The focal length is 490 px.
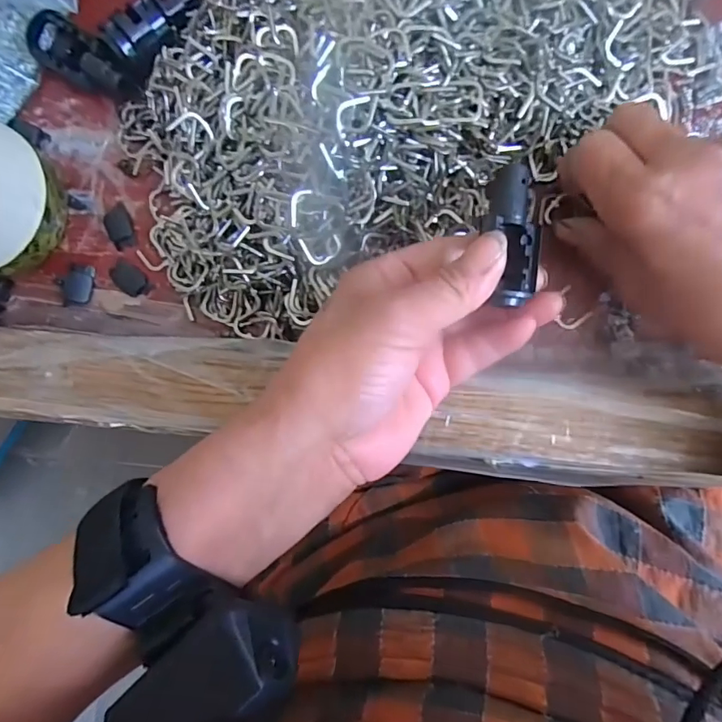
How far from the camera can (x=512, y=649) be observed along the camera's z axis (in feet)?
0.771

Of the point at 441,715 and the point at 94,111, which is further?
the point at 94,111

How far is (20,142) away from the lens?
221 millimetres

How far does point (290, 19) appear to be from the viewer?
0.209 meters

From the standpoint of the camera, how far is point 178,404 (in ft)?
0.771

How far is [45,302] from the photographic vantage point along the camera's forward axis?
25.8 centimetres

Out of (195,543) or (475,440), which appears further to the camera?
(475,440)

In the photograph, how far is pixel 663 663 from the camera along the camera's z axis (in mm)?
246

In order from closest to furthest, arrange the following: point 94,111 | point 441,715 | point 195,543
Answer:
point 195,543 < point 441,715 < point 94,111

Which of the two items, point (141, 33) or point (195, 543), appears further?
point (141, 33)

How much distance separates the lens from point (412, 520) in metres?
0.322

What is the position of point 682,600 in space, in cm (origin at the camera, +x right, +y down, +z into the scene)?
(18.0, 13.4, 28.5)

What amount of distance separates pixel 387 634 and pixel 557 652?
0.260 ft

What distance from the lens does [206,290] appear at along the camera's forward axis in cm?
24.5

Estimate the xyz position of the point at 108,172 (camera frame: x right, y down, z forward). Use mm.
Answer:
(-138, -103, 258)

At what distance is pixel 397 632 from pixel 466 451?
99 millimetres

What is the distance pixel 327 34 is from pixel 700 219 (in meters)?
0.161

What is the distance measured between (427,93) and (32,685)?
0.892 feet

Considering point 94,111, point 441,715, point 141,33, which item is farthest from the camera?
point 94,111

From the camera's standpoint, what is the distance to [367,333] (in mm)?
162

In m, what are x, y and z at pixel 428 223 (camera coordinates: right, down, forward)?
(0.032, -0.067, 0.234)

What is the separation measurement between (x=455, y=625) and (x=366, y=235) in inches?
7.63

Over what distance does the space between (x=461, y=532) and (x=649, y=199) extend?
0.657 feet
